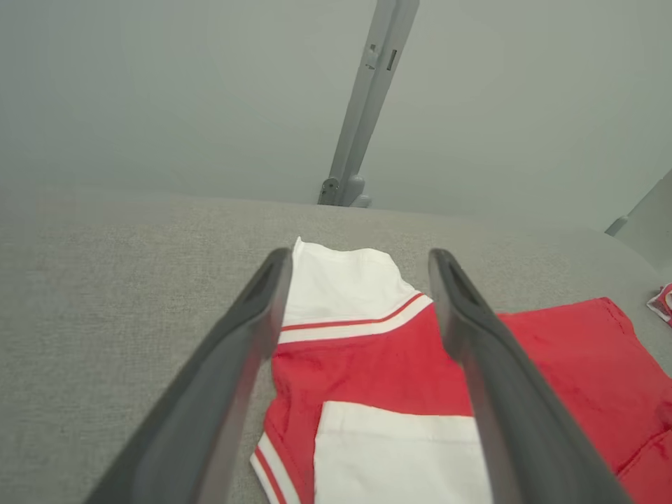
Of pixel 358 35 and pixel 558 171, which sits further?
pixel 558 171

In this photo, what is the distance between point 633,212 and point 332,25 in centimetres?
115.2

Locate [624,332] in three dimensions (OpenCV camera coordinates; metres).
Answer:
(0.342, 0.096, 0.385)

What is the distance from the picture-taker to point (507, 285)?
0.397m

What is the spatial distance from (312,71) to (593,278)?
1.769 feet

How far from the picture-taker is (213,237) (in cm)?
33.6

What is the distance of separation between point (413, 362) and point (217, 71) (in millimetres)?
516

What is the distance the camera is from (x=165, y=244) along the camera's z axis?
314 millimetres

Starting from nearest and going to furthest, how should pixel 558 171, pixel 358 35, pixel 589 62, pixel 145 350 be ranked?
pixel 145 350, pixel 358 35, pixel 589 62, pixel 558 171

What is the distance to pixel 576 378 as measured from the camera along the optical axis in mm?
310

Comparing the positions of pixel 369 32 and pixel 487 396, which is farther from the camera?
pixel 369 32

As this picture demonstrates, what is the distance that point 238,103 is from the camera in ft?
1.876

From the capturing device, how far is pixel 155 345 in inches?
9.53

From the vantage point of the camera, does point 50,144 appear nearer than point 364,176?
Yes

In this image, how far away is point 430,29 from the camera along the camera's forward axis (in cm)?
55.9

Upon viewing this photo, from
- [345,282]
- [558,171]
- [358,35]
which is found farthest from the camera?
[558,171]

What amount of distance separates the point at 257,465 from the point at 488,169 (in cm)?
81.1

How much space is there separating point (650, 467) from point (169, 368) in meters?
0.383

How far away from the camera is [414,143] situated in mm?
723

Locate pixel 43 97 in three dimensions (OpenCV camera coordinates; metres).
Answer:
(-0.444, -0.234, 0.504)

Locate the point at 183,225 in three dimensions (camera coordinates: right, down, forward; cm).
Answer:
(-15.1, -2.7, 34.0)

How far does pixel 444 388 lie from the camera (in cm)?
27.0

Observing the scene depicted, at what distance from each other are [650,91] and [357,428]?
1014 mm
